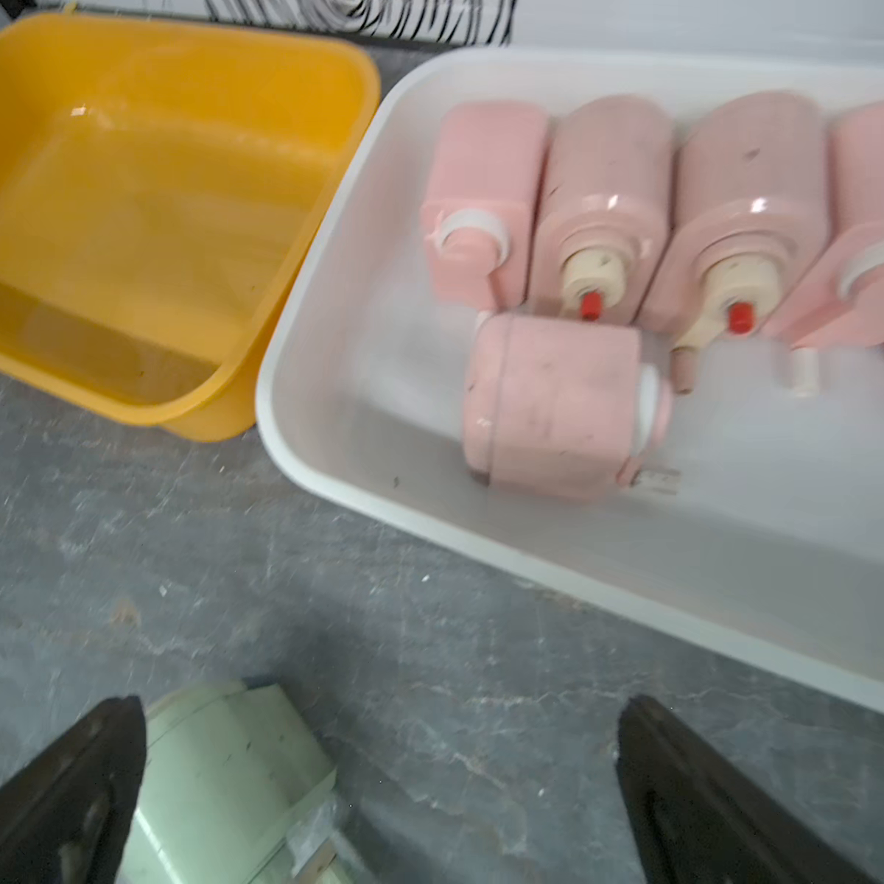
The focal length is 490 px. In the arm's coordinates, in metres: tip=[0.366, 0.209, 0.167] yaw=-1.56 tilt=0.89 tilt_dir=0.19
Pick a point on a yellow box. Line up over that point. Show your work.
Yellow box: pixel (101, 197)
Going straight down, the gripper lands at: (451, 690)
Error right in the picture ~ -0.265 m
Error up in the picture ~ 0.333 m
Picture right, in the arm's axes = (cos(yaw), sin(yaw)) = (cos(-1.56), sin(-1.56)) = (0.011, -1.000)
Picture up, in the arm's axes = (-sin(yaw), cos(yaw)) = (1.000, 0.011)
Move = error right * picture right + error up * picture up = -0.265 * (0.011, -1.000) + 0.333 * (1.000, 0.011) = (0.330, 0.269) m
New position = tip + move = (0.366, 0.209) + (0.330, 0.269) = (0.696, 0.478) m
Distance to move = sqrt(0.330**2 + 0.269**2) = 0.426 m
Lined up before the move (within 0.02 m)? 0.426 >= 0.02, so no
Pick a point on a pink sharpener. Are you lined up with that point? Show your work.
Pink sharpener: pixel (567, 409)
Going straight down, the gripper lands at: (451, 690)
Error right in the picture ~ 0.054 m
Error up in the picture ~ 0.091 m
Picture right, in the arm's axes = (cos(yaw), sin(yaw)) = (cos(-1.56), sin(-1.56)) = (0.011, -1.000)
Picture up, in the arm's axes = (-sin(yaw), cos(yaw)) = (1.000, 0.011)
Move = error right * picture right + error up * picture up = 0.054 * (0.011, -1.000) + 0.091 * (1.000, 0.011) = (0.092, -0.053) m
New position = tip + move = (0.366, 0.209) + (0.092, -0.053) = (0.458, 0.156) m
Distance to move = sqrt(0.092**2 + (-0.053)**2) = 0.106 m
Lined up (within 0.02 m)? 0.106 >= 0.02, so no
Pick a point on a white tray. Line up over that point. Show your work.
White tray: pixel (877, 557)
Going straight down, the gripper lands at: (451, 690)
Error right in the picture ~ 0.187 m
Error up in the picture ~ 0.052 m
Picture right, in the arm's axes = (cos(yaw), sin(yaw)) = (cos(-1.56), sin(-1.56)) = (0.011, -1.000)
Picture up, in the arm's axes = (-sin(yaw), cos(yaw)) = (1.000, 0.011)
Move = error right * picture right + error up * picture up = 0.187 * (0.011, -1.000) + 0.052 * (1.000, 0.011) = (0.054, -0.186) m
New position = tip + move = (0.366, 0.209) + (0.054, -0.186) = (0.420, 0.023) m
Distance to move = sqrt(0.054**2 + (-0.186)**2) = 0.194 m
Lined up before the move (within 0.02 m)? 0.194 >= 0.02, so no
